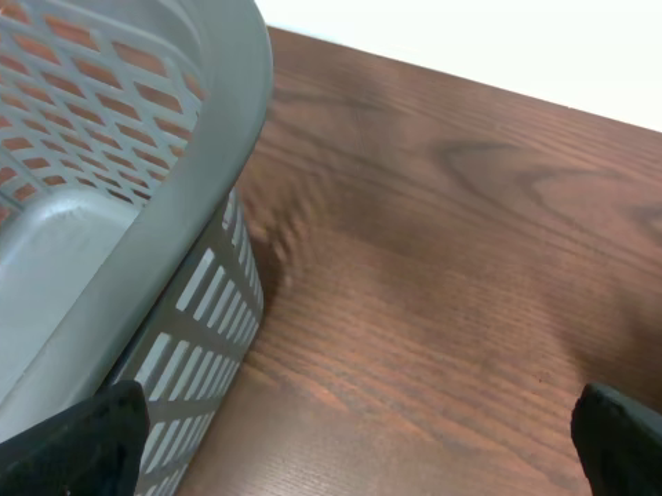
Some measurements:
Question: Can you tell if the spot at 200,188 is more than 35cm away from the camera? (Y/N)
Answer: N

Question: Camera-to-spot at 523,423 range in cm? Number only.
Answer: 35.1

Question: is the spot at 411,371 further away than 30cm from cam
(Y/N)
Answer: Y

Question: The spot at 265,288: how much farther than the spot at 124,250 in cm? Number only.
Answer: 26.4

